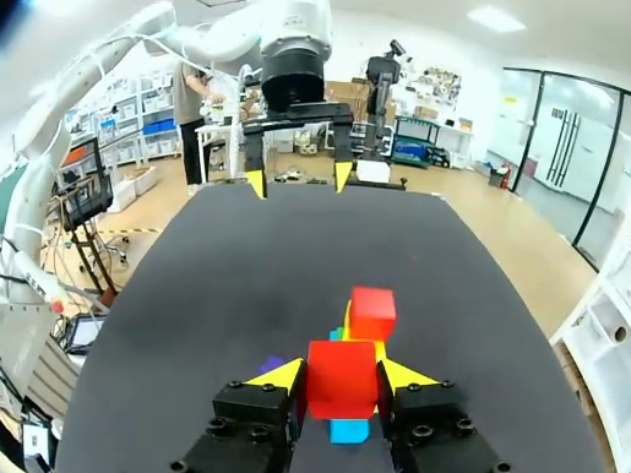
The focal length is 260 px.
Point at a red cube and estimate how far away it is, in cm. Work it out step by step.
Pixel: (371, 313)
Endpoints: (349, 312), (394, 315)
Size in the image = sqrt((394 - 349)**2 + (315 - 312)**2) = 45 px
Real size ~ 3.2 cm
Depth = focal length * real size / size in the image = 260 * 3.2 / 45 = 18.5 cm
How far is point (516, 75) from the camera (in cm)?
294.7
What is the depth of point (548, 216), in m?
3.142
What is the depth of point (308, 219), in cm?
51.0
